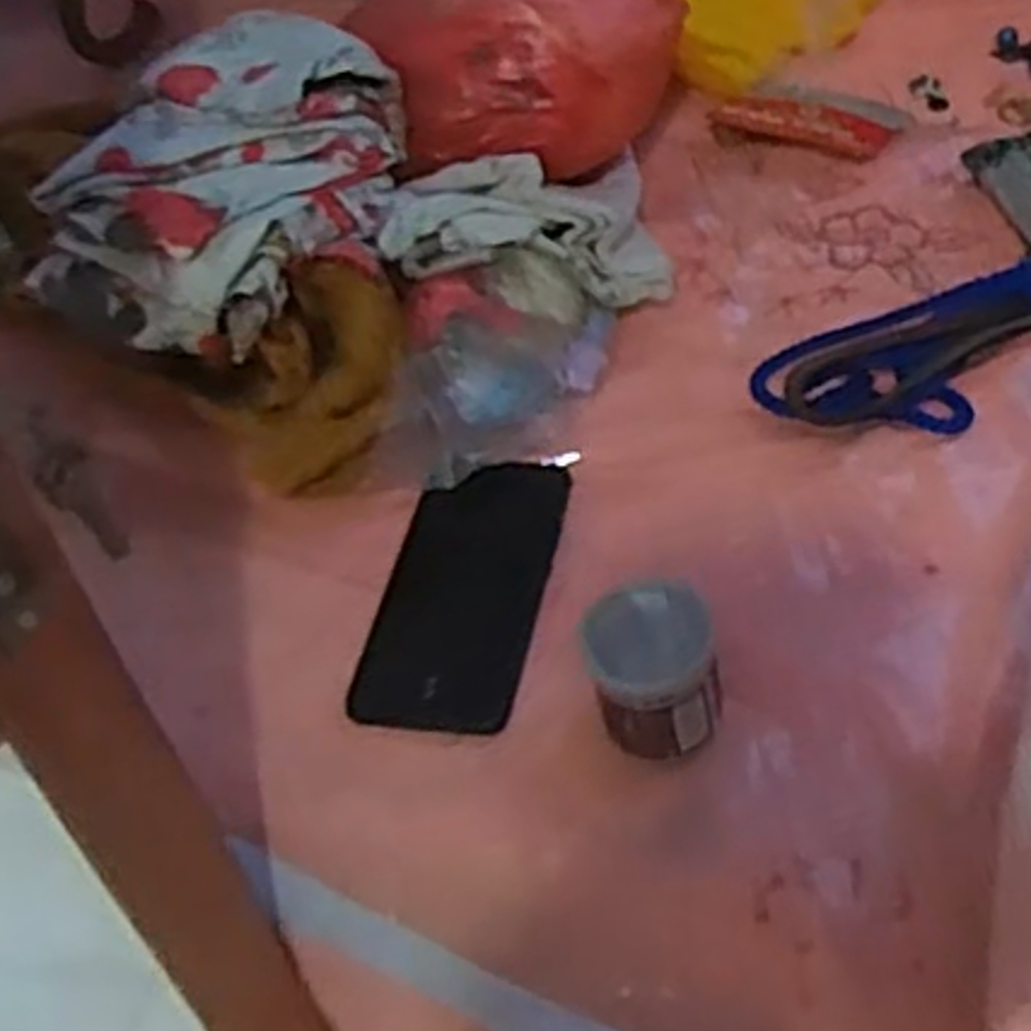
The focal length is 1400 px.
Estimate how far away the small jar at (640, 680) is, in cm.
59.8
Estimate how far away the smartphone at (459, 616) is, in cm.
67.4
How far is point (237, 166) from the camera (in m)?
0.69
